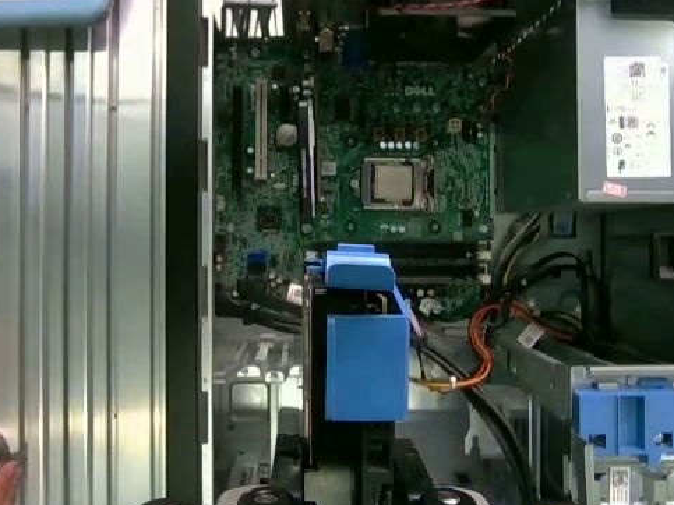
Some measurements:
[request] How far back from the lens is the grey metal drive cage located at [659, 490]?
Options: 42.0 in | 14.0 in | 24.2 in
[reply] 14.0 in
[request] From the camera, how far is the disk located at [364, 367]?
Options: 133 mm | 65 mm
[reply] 133 mm
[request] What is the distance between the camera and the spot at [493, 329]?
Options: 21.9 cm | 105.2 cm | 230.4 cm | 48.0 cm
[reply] 48.0 cm
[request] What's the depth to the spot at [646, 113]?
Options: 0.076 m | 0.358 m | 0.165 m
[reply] 0.358 m
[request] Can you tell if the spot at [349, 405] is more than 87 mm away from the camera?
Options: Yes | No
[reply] Yes
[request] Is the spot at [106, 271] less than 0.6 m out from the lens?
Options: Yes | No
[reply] Yes
